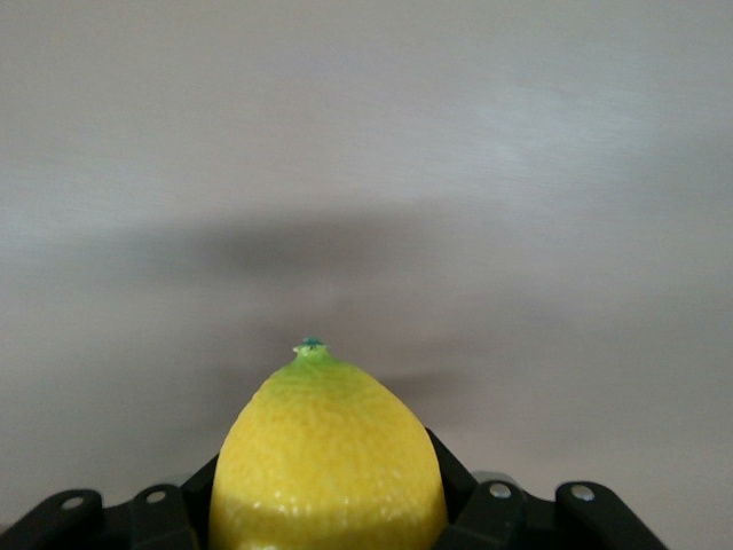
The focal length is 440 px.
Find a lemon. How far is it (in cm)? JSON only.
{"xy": [326, 466], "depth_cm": 9.6}
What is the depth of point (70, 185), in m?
0.215
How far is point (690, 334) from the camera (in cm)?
20.7
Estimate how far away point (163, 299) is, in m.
0.223
